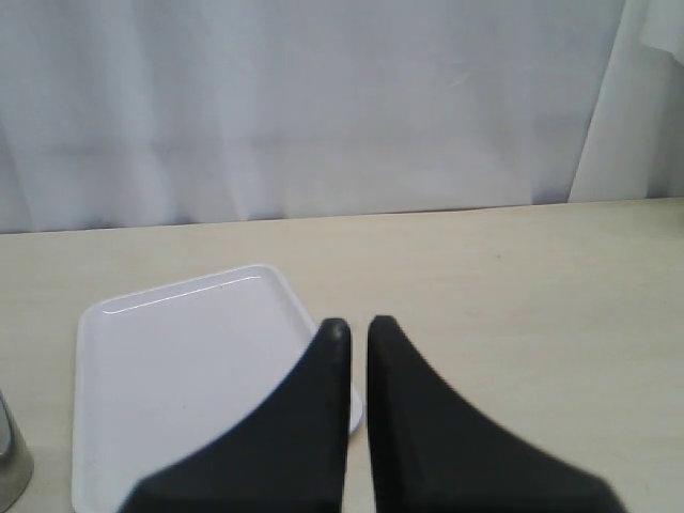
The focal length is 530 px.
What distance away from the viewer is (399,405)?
3.09 inches

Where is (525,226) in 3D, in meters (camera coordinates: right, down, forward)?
(0.233, -0.012, 0.668)

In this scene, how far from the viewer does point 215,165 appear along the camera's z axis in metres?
0.67

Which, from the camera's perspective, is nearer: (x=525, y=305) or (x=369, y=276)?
(x=525, y=305)

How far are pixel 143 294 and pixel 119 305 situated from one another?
25mm

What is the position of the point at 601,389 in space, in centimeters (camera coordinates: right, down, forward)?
(20.1, 11.9, 41.0)

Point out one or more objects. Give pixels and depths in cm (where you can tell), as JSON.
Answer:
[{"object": "standing mug", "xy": [8, 459]}, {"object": "tray", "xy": [181, 363], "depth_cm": 45.2}]

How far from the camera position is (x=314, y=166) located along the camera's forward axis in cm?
67.9

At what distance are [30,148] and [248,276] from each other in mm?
322

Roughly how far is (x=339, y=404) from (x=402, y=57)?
23.29 inches

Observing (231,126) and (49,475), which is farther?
(231,126)

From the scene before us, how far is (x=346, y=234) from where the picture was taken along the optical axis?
0.66 m

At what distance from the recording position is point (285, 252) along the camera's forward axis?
627mm

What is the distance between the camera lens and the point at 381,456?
0.09 meters

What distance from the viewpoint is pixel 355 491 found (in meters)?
0.34

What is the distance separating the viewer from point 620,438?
36.7 cm

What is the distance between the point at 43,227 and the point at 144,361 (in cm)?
35.0
